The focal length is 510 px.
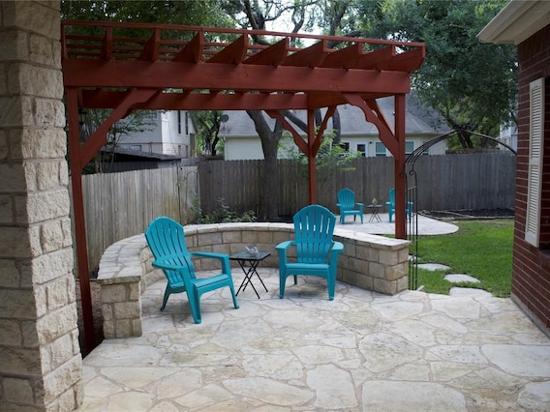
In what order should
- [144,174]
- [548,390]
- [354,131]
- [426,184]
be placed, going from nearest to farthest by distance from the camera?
[548,390] < [144,174] < [426,184] < [354,131]

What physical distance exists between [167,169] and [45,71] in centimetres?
712

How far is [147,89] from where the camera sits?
196 inches

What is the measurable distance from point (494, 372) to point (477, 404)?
1.79 ft

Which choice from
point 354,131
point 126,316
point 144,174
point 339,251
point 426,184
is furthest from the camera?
point 354,131

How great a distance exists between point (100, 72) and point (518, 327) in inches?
177

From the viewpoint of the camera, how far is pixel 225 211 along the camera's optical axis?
12.0 m

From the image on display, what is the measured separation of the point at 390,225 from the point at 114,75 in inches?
319

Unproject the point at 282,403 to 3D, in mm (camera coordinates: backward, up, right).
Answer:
(-3246, -1268, 46)

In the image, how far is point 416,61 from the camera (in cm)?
570

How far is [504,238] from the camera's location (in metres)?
9.67

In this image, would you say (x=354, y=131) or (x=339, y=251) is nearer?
(x=339, y=251)

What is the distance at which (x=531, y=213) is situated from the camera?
448cm

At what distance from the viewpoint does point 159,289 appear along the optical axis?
6.06 meters

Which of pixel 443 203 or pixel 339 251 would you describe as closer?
pixel 339 251

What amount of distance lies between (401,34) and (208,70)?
9.86 meters

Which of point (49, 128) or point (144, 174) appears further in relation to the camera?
point (144, 174)

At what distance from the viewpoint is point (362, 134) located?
66.9ft

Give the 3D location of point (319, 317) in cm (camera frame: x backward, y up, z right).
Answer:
(-494, -109, 43)

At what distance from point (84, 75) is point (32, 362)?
291 centimetres

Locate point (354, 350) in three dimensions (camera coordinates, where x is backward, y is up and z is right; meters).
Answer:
(-4.10, -1.17, 0.65)

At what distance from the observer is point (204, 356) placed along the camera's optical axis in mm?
4048

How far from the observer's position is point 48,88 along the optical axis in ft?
9.29
